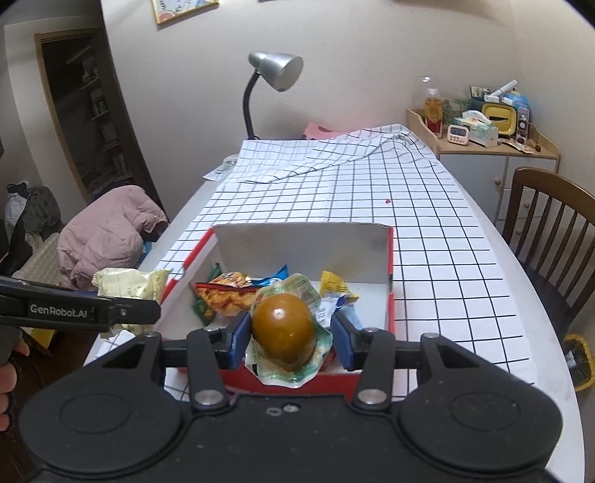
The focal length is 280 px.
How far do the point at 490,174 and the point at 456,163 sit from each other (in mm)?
156

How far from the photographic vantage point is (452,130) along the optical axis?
775 mm

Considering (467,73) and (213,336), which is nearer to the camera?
(213,336)

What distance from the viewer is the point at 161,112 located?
106.8cm

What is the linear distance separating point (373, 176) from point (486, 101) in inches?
26.92

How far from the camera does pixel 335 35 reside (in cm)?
82.3

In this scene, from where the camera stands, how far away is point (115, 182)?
2817 mm

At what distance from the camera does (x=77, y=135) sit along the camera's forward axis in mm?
2368

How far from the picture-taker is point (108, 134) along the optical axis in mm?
2533

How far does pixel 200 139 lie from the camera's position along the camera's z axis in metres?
1.146

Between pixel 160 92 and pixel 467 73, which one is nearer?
pixel 467 73

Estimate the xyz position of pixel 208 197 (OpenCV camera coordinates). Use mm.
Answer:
(-258, -171, 808)

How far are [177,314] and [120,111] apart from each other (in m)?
2.801

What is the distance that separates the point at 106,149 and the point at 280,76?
2.956 meters

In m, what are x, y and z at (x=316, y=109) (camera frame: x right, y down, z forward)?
(0.097, -0.596, 1.038)

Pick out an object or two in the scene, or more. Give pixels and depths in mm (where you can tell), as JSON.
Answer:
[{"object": "desk lamp", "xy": [275, 71], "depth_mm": 709}, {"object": "pink jacket", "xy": [108, 230], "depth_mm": 939}, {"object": "packaged brown egg", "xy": [283, 327], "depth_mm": 130}, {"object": "cluttered side cabinet", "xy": [471, 172], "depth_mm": 776}, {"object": "wooden chair", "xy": [550, 238]}]

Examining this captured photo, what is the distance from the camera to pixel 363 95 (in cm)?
96.9
